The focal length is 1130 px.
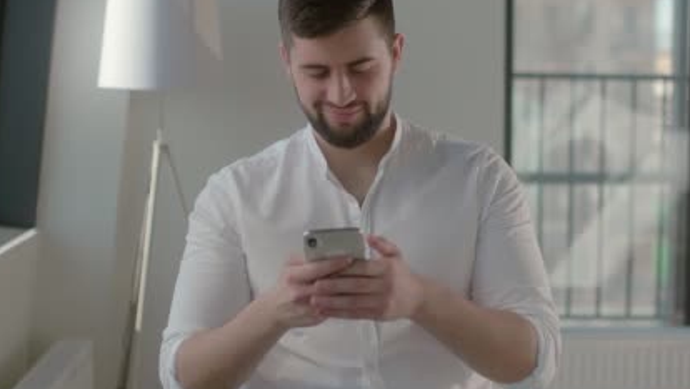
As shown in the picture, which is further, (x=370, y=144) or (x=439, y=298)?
(x=370, y=144)

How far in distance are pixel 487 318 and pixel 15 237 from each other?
7.40 feet

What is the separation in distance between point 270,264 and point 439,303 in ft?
1.16

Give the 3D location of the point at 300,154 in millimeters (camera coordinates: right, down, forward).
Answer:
(-79, -72, 2033)

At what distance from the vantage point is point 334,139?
190 cm

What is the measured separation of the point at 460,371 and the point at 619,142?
277 cm

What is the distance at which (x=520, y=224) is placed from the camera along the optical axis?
1.94 meters

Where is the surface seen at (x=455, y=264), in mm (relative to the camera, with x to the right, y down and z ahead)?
(187, 118, 1911)

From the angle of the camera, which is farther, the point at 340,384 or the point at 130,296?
the point at 130,296

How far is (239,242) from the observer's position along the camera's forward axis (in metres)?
1.94

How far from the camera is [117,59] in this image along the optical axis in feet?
11.6

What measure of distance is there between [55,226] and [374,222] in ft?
7.18

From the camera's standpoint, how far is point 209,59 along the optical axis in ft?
11.9

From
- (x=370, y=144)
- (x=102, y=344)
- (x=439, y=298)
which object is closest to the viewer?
(x=439, y=298)

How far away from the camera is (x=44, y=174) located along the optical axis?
3860 mm

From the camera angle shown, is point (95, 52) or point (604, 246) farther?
point (604, 246)

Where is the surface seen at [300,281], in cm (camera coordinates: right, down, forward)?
(-6, 12, 162)

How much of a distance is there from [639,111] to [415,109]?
3.13 ft

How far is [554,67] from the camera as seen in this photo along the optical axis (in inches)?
172

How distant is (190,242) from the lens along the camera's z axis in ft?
6.40

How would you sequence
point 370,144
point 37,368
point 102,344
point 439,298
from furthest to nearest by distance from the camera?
point 102,344, point 37,368, point 370,144, point 439,298

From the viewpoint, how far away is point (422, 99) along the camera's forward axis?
4.09m

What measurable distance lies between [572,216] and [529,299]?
9.21 ft
